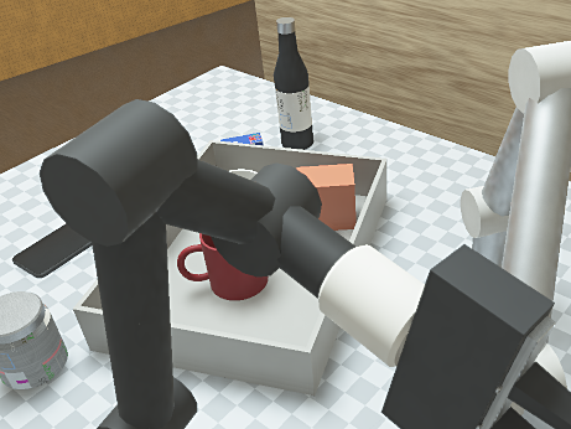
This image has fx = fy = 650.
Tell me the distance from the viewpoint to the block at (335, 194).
around 0.947 m
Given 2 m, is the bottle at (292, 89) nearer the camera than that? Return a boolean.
true
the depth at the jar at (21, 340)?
around 0.763 m
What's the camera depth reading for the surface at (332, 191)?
around 0.944 m
